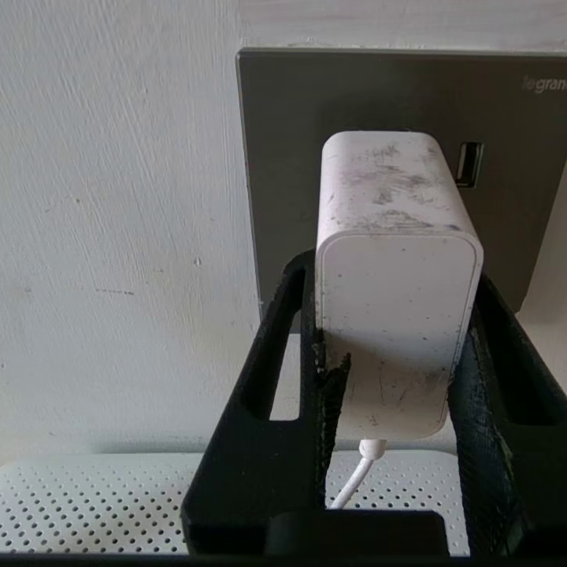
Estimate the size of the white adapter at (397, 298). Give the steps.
True size ≈ 7.2 cm
Endpoints: (393, 438), (403, 132)
Size in the image = √((403 - 393)² + (438 - 132)²) = 306 px
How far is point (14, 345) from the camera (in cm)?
18.2
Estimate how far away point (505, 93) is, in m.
0.13
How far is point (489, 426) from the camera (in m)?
0.08
